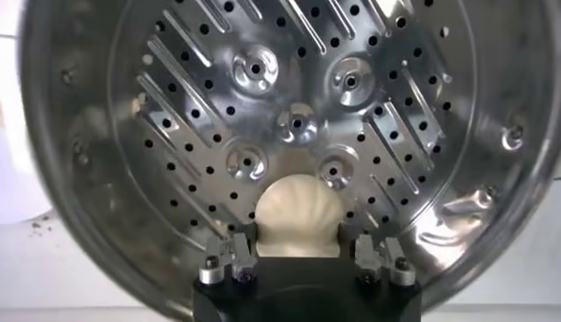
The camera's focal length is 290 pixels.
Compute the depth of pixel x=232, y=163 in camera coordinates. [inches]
10.5 inches

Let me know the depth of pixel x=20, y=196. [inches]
14.8 inches

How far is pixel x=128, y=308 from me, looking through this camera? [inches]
18.1 inches

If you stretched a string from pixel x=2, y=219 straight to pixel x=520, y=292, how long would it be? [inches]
31.7 inches

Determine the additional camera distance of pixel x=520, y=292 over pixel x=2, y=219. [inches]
4.6 inches

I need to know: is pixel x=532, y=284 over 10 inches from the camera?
Yes

